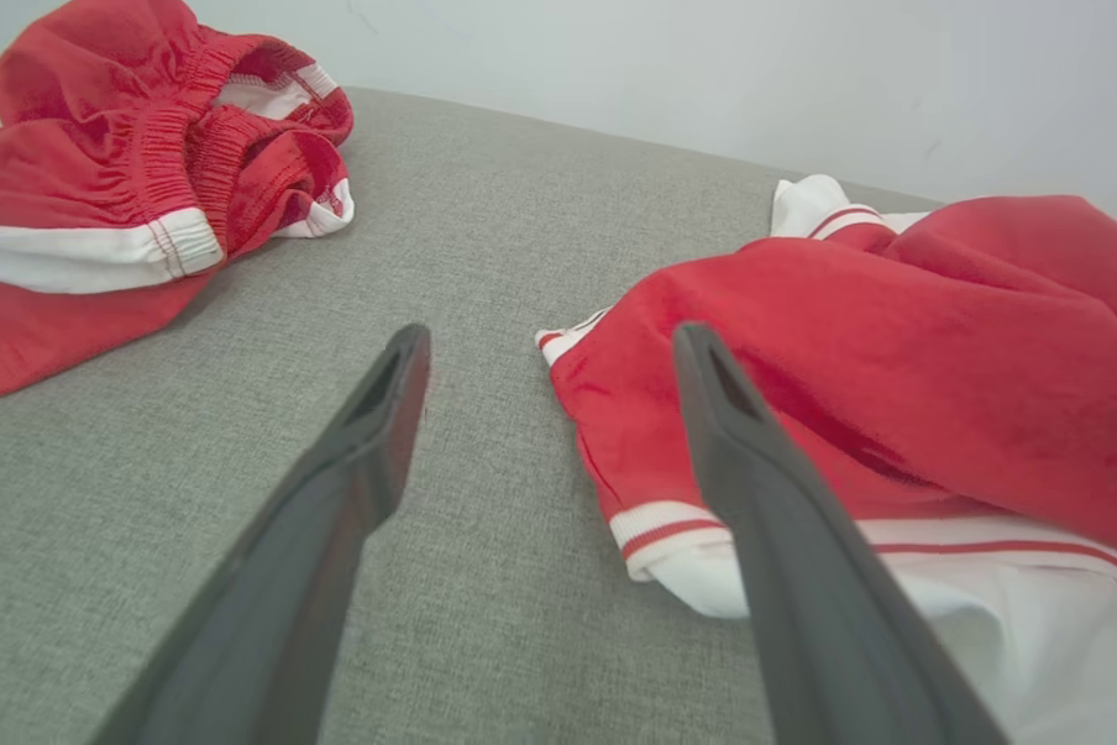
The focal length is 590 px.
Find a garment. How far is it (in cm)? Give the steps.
Location: (156, 162)
Edges: (35, 22), (189, 300)
Apparent size = √((189 − 35)² + (300 − 22)²) = 318 px
Real size ≈ 11.6 cm
Depth = focal length × real size ÷ apparent size = 590 × 11.6 ÷ 318 = 21.5 cm
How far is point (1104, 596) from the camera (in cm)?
16.1
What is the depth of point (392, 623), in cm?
15.9
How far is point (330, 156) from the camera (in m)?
0.28
